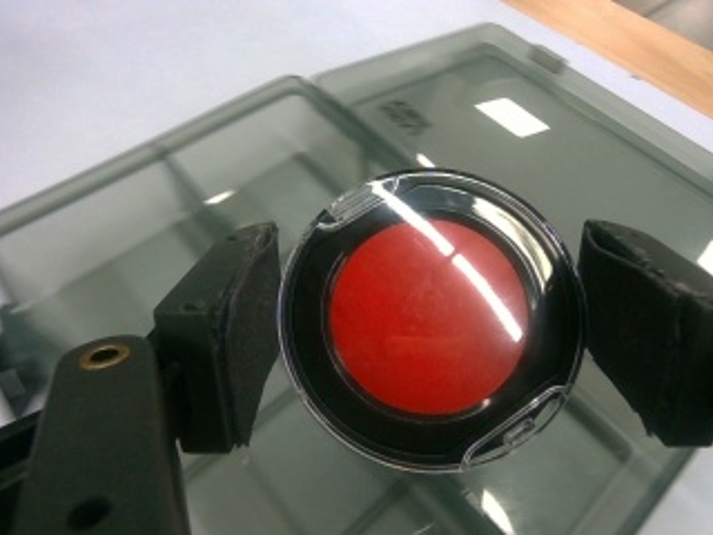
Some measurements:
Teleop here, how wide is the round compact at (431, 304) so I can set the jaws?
About 53 mm, judging by the image.
